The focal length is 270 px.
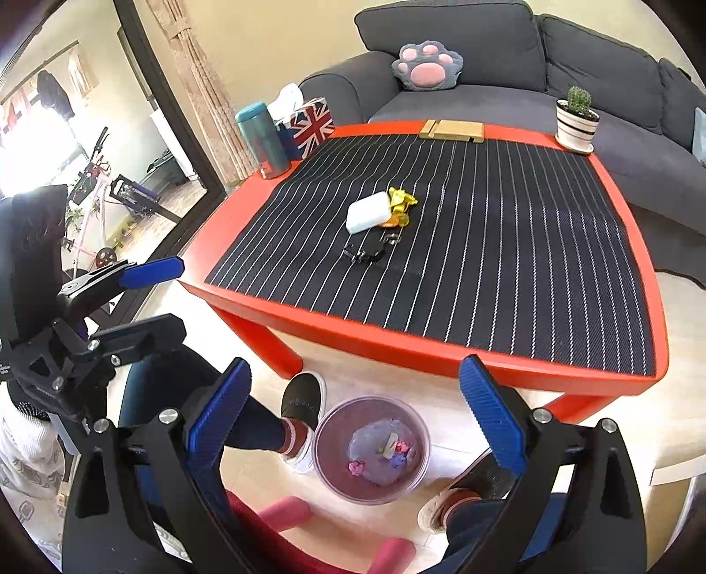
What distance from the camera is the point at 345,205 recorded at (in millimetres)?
385

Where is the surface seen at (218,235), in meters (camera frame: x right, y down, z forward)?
(-0.238, -0.090, 0.435)

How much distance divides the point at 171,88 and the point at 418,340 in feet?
5.844

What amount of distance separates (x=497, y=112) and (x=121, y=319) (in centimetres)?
186.9

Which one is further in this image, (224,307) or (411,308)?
(224,307)

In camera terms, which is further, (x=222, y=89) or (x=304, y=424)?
(x=222, y=89)

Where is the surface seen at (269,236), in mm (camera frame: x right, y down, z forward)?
(-124, -74, 386)

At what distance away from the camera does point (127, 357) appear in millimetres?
89

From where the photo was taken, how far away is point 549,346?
0.190 metres

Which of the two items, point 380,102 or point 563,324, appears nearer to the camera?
point 563,324

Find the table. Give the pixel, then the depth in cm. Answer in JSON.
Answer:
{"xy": [247, 212], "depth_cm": 45.4}

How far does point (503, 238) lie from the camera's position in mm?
276

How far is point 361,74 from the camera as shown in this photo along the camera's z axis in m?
0.686

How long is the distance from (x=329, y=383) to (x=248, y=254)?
0.475m

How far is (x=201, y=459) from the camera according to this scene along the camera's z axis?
0.060m

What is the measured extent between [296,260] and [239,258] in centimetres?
10.3

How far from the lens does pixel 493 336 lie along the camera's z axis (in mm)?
214

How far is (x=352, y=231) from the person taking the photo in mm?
331
